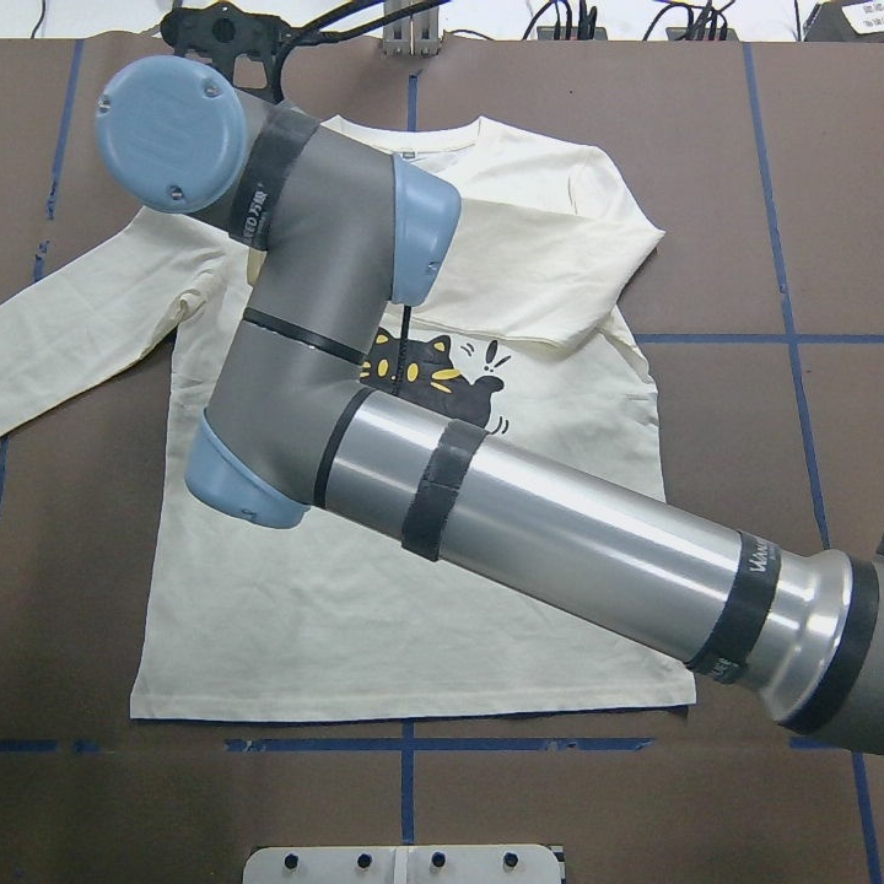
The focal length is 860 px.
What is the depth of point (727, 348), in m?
0.899
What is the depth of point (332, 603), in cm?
79.6
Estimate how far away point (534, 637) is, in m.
0.788
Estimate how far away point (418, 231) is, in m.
0.467
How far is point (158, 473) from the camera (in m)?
0.845
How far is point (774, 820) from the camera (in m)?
0.738
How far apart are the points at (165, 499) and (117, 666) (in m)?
0.159
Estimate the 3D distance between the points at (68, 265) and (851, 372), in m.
0.834
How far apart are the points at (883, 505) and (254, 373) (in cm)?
66.3
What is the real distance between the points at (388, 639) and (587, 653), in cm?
18.2
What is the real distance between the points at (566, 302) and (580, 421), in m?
0.129
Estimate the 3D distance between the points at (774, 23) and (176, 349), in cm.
93.8
